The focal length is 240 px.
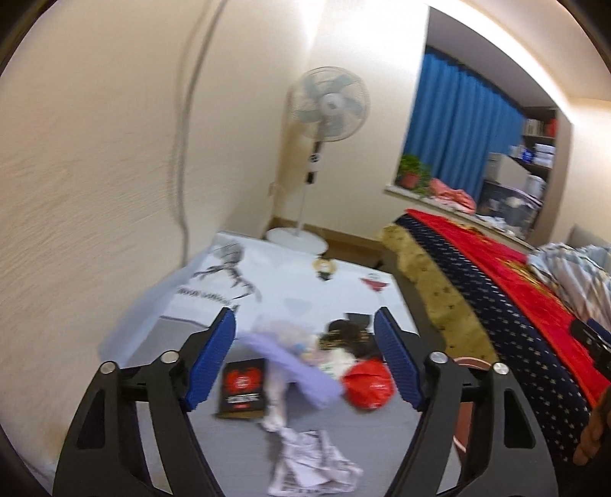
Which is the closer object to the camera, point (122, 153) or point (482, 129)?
point (122, 153)

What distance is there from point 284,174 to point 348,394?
4.764 feet

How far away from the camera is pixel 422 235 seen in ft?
2.92

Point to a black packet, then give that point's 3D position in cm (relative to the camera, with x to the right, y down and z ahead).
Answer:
(243,388), at (-7.3, 16.3, 23.7)

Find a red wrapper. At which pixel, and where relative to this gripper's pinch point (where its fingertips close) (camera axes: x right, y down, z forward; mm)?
(369,386), offset (86, 151, 142)

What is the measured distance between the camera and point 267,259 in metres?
0.56

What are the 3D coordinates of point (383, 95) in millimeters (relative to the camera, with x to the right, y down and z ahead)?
(532, -1049, 1281)

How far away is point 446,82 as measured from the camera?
1642 millimetres

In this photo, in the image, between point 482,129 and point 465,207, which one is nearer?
point 465,207

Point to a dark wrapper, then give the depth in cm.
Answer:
(343, 332), 35.0 cm

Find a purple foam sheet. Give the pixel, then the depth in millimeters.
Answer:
[294, 364], 236 millimeters

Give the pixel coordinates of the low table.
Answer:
[214,450]

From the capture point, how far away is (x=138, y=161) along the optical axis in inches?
8.41

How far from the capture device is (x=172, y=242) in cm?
35.7

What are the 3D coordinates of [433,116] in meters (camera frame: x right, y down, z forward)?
(1.273, -1.334, 1.816)

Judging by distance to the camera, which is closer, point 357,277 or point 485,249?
point 357,277

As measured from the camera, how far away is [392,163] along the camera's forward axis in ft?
4.85

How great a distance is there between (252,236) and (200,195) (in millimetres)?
705

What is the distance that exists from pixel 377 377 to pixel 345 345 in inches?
3.26

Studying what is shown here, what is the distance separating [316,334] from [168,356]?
0.34 meters

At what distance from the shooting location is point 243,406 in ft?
0.71

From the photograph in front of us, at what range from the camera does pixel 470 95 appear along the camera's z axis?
5.356 ft
